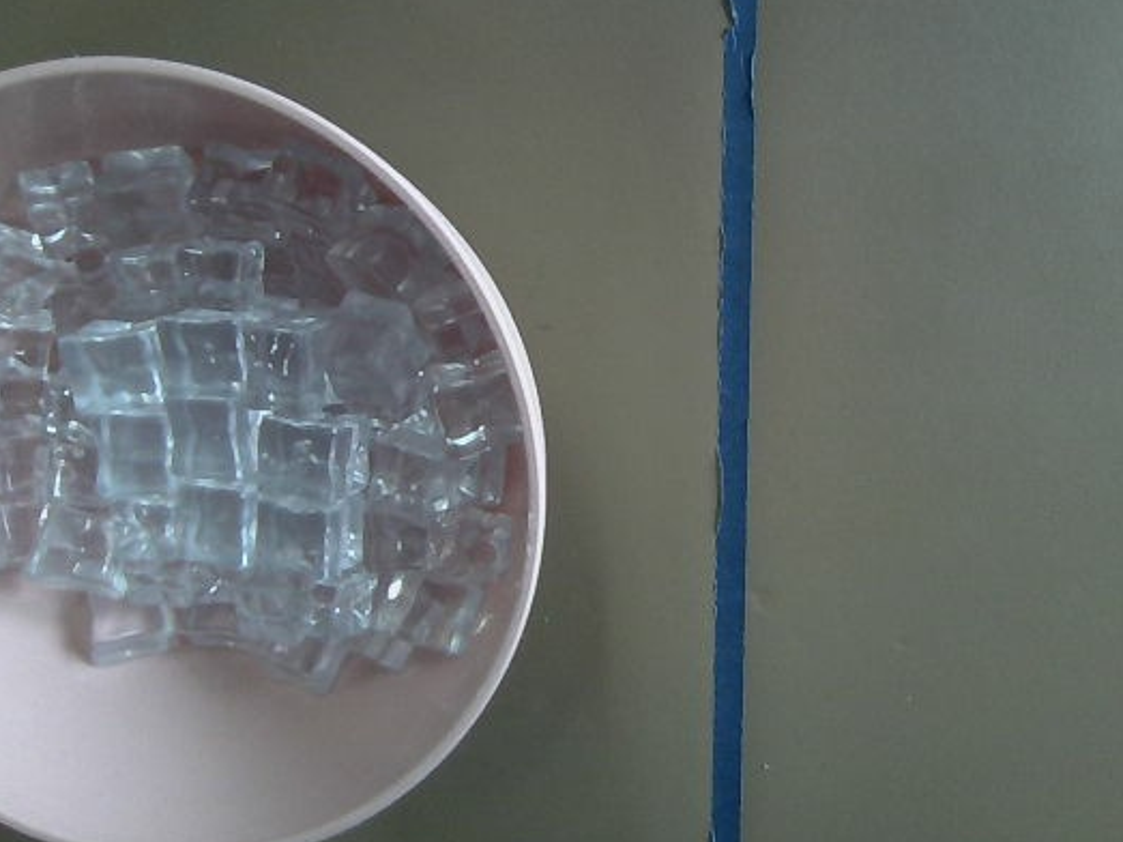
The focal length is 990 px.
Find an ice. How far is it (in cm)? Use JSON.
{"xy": [112, 359], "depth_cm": 28.4}
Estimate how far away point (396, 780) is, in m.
0.25
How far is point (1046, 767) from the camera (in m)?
0.34
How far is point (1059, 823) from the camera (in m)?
0.34
